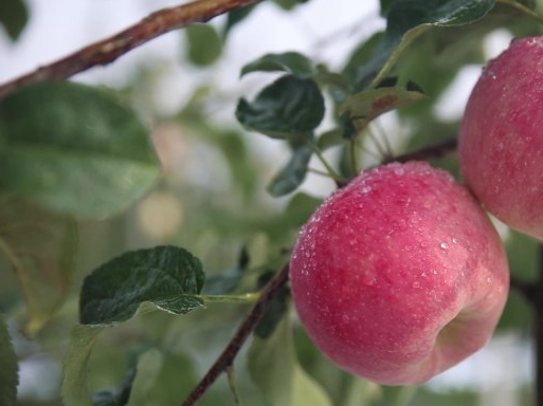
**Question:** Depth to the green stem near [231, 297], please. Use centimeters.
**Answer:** about 42.0 cm

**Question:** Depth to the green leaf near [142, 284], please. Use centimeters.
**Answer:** about 41.3 cm

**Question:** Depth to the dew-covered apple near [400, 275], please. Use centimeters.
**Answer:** about 39.5 cm

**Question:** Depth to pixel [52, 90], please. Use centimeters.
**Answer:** about 31.3 cm

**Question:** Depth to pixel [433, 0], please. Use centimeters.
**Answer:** about 42.8 cm

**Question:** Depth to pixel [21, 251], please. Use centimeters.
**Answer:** about 38.7 cm

